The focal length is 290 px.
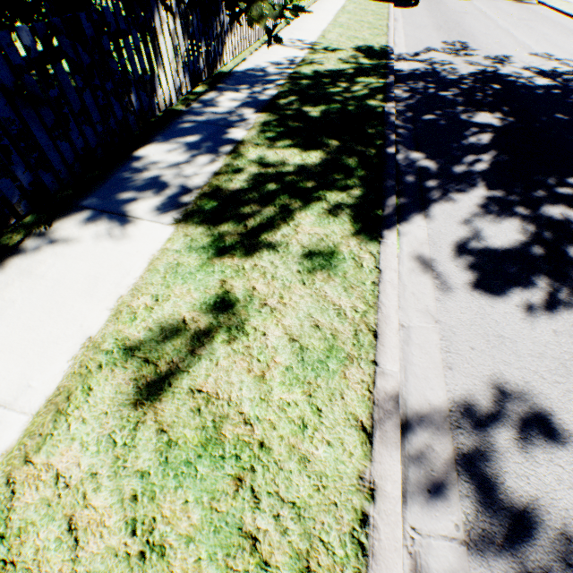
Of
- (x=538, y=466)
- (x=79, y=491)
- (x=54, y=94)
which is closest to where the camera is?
(x=79, y=491)

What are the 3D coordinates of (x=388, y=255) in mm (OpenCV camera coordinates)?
(939, -286, 2648)

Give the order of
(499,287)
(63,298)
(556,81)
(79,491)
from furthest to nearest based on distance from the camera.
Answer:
1. (556,81)
2. (499,287)
3. (63,298)
4. (79,491)

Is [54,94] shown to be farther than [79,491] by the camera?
Yes

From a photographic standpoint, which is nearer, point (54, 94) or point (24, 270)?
point (24, 270)

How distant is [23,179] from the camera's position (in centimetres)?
271

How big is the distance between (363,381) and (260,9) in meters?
4.45

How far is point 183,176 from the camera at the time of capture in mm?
3295

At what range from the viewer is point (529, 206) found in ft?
11.4

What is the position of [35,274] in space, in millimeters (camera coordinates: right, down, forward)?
(-2013, -97, 2297)

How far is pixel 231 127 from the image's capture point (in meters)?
4.16

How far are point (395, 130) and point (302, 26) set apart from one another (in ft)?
23.2

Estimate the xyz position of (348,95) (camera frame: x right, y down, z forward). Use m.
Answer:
(1.14, -3.51, 5.26)

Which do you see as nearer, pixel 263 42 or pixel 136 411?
pixel 136 411

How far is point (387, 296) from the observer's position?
2.34 m

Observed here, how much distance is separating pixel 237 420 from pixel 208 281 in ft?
3.64

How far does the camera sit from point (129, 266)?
240 cm

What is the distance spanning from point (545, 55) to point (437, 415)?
12.4 m

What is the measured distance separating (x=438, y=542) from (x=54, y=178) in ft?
14.2

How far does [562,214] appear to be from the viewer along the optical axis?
3.41 m

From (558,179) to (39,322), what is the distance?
6.05 metres

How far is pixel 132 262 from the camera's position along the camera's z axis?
2.43 metres

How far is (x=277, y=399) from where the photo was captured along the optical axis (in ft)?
5.84
